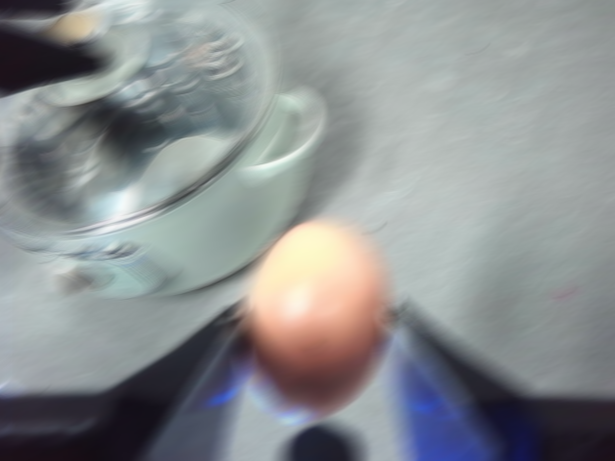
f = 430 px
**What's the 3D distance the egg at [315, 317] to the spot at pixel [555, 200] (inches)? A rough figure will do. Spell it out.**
fourteen inches

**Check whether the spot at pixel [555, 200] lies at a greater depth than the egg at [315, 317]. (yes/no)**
yes

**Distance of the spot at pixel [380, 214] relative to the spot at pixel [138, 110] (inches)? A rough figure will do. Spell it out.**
ten inches

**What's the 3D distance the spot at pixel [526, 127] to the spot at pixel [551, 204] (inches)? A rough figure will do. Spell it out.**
three inches

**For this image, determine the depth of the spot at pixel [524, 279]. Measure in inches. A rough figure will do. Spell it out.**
fourteen inches

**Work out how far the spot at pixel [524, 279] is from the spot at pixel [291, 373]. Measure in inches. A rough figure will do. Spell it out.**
twelve inches

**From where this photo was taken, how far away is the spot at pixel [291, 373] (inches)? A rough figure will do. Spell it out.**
four inches

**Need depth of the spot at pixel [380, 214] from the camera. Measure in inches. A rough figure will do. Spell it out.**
sixteen inches

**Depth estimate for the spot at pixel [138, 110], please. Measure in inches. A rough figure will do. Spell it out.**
seventeen inches

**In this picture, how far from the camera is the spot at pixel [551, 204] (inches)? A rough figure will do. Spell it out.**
fifteen inches

